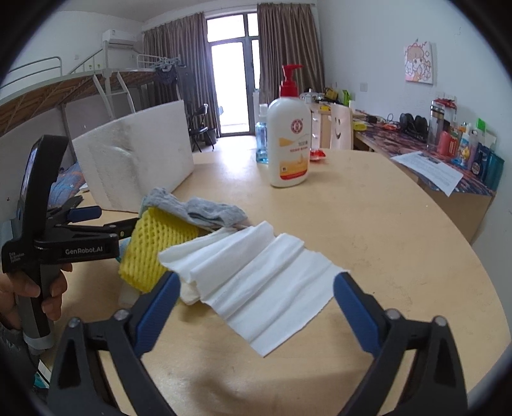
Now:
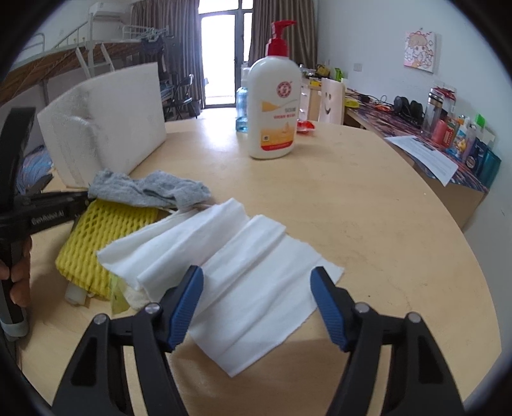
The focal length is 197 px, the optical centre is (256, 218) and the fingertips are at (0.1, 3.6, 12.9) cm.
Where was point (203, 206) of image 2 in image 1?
[241, 227]
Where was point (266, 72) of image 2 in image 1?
[281, 112]
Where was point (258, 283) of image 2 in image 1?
[283, 284]
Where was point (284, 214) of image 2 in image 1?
[302, 232]
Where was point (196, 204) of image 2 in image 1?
[236, 224]
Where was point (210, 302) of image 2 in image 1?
[247, 298]
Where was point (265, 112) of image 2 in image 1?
[282, 146]
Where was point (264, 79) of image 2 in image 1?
[280, 119]
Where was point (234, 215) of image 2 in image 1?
[266, 233]
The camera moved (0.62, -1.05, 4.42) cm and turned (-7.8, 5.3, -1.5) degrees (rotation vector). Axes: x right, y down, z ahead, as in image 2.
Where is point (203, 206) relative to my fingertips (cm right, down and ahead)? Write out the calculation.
Same point in image 1: (241, 227)
Lens distortion: too large to triangulate
Estimated depth ~ 17.3 cm
Right of the camera ~ -4.8 cm
Down from the camera ~ -1.0 cm
From the fingertips = (right, down, depth) - fingertips = (-4.8, -1.0, 17.3) - (0.1, 3.6, 12.9) = (-4.9, -4.6, 4.4) cm
Between the fingers? no
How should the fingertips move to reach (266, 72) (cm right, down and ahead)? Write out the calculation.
Same point in image 1: (281, 112)
Lens distortion: too large to triangulate
Estimated depth ~ 18.4 cm
Right of the camera ~ 1.2 cm
Down from the camera ~ -17.0 cm
From the fingertips = (right, down, depth) - fingertips = (1.2, -17.0, 18.4) - (0.1, 3.6, 12.9) = (1.1, -20.6, 5.5) cm
Between the fingers? no
